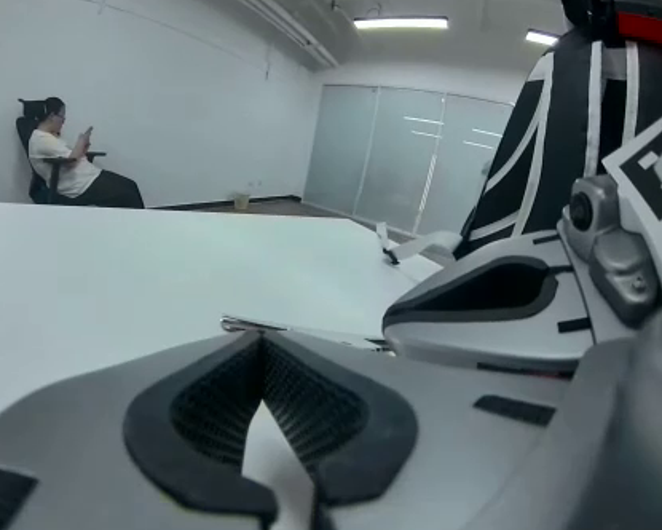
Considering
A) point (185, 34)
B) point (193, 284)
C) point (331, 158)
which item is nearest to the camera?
point (193, 284)

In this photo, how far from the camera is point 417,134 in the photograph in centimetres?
352.2

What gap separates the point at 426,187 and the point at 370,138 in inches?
48.12

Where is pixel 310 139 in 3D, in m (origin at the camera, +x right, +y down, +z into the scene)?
(-0.317, -2.448, 4.341)

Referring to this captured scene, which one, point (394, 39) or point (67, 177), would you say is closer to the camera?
point (67, 177)

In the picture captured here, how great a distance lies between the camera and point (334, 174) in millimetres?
4260

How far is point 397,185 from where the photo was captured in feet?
12.786

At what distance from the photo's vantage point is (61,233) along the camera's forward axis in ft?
0.697

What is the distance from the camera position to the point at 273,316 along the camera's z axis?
0.257 meters

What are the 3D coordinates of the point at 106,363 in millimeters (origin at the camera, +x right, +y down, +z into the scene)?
(-161, 86, 130)

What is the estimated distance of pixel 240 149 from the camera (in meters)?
2.883

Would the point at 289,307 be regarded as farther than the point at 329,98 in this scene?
No

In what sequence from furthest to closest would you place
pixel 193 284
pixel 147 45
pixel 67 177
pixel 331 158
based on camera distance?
pixel 331 158 → pixel 147 45 → pixel 67 177 → pixel 193 284

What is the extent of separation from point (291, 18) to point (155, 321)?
360.3 cm

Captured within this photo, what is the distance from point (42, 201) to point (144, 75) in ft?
4.979

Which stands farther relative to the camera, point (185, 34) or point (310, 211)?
point (310, 211)

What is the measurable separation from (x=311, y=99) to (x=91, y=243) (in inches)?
187.66

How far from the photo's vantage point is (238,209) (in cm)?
320.5

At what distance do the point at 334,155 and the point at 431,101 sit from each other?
187.0cm

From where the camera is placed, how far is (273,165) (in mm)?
3665

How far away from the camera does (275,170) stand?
12.318 feet

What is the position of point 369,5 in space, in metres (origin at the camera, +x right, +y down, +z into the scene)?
(0.915, -3.849, 2.521)

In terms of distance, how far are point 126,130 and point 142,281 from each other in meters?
2.404
